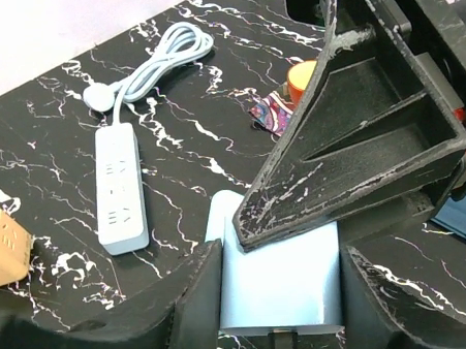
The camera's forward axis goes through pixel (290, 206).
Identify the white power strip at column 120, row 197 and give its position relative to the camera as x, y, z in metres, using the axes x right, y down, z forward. [-0.180, -0.009, 0.423]
